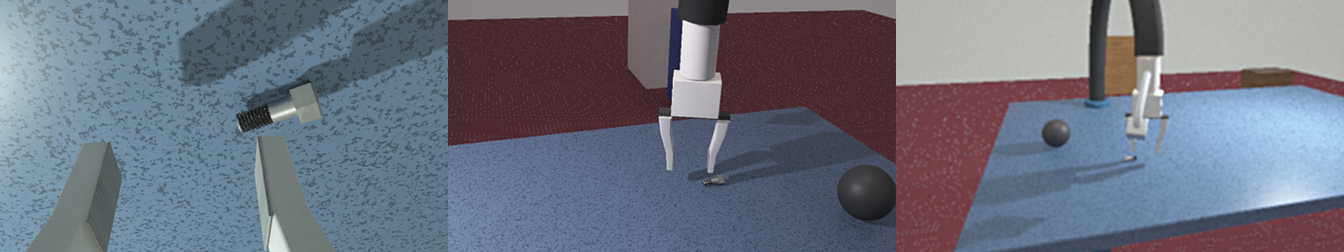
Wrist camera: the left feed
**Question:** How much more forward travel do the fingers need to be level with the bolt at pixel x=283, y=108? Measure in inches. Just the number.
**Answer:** 0.6

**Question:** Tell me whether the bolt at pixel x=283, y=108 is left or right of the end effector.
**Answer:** right

